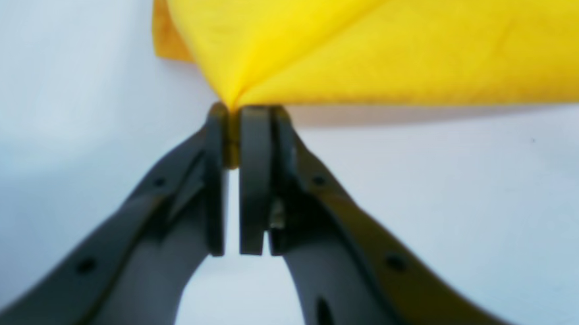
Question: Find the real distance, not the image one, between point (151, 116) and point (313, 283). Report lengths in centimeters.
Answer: 18.3

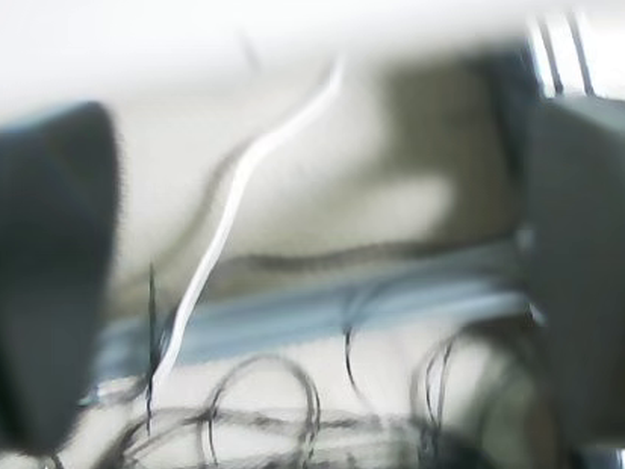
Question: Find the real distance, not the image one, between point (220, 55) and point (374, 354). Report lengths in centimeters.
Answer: 72.7

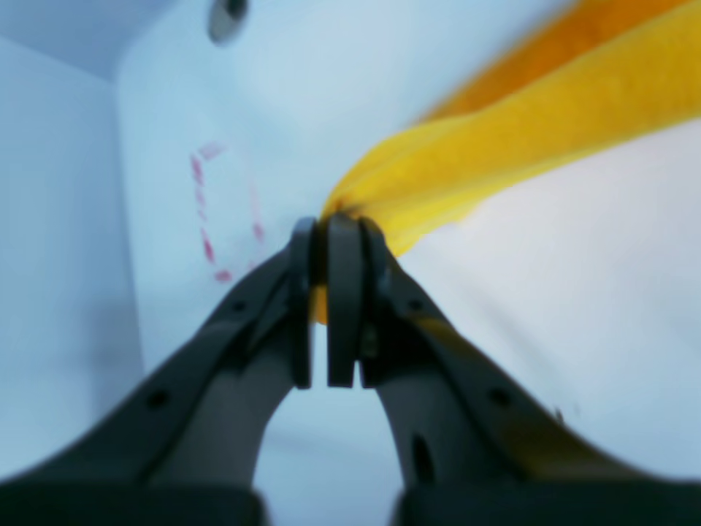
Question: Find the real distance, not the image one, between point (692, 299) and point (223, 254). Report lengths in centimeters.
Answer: 43.1

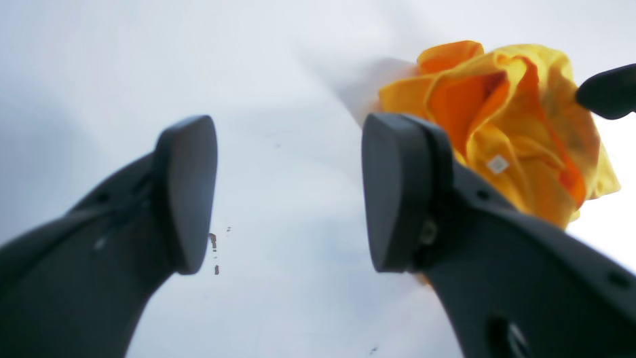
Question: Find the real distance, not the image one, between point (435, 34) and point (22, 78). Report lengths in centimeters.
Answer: 34.7

